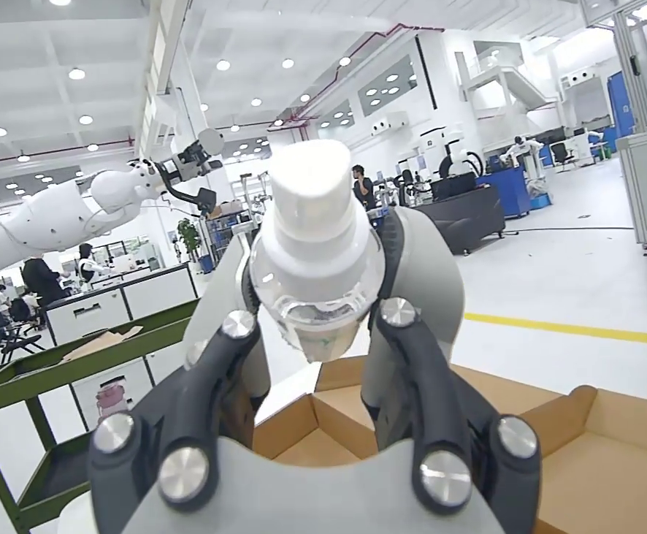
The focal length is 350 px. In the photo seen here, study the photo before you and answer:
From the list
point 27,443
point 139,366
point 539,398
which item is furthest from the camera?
point 27,443

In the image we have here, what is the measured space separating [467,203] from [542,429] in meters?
3.16

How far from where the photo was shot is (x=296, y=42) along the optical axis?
15.885 ft

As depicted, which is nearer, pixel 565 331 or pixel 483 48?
pixel 565 331

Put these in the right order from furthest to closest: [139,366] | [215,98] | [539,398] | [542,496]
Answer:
[215,98] → [139,366] → [539,398] → [542,496]

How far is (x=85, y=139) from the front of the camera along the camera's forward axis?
636.3 cm

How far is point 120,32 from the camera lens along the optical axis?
400.2 centimetres

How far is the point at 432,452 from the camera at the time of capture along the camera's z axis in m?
0.06

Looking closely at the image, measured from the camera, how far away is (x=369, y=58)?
558.0cm

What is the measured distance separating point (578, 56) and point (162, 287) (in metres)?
6.77

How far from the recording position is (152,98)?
5.10m

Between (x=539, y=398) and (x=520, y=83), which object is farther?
(x=520, y=83)

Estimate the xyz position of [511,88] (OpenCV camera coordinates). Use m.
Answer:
(2.994, -2.843, 5.169)

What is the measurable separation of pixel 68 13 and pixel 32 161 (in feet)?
13.65

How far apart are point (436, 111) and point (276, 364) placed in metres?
5.14

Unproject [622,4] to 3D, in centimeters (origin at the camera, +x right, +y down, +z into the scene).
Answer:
(185.9, -161.7, 182.4)

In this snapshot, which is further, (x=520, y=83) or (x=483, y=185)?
(x=520, y=83)

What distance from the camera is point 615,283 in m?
1.84

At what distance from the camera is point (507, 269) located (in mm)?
2595

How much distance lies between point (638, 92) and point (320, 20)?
3618 millimetres

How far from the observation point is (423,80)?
5.62 m

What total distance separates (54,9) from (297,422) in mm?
4640

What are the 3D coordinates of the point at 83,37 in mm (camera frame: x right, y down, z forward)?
(-2949, -2781, 3888)
